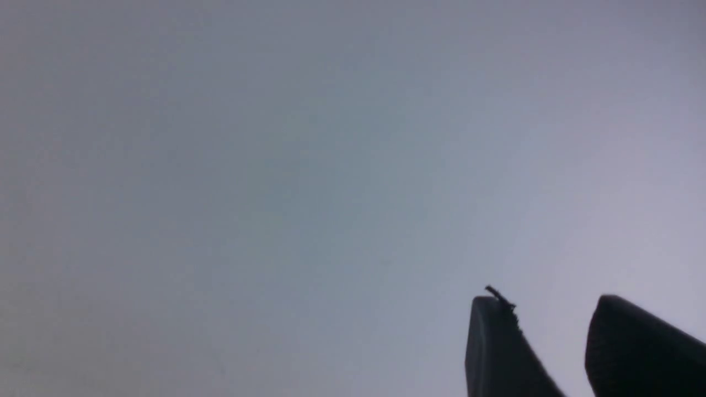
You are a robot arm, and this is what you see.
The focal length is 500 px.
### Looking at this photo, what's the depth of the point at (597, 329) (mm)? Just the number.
113

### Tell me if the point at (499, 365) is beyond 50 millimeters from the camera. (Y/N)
Y

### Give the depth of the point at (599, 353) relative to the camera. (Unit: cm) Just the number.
11.1

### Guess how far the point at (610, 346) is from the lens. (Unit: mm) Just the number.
108

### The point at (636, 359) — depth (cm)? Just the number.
10.0

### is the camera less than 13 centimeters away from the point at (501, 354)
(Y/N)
Y

